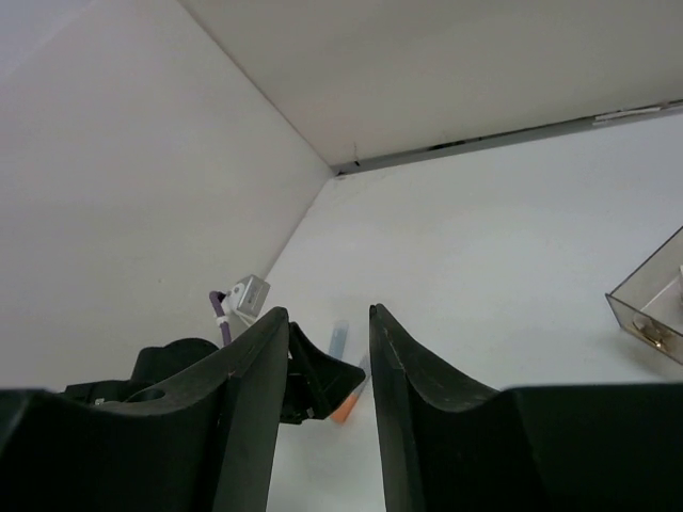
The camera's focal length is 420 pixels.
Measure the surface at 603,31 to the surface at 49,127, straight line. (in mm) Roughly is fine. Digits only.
832
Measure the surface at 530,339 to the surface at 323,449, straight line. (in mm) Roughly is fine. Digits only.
297
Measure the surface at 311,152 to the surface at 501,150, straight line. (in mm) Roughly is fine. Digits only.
476
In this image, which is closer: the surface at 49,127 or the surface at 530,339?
surface at 530,339
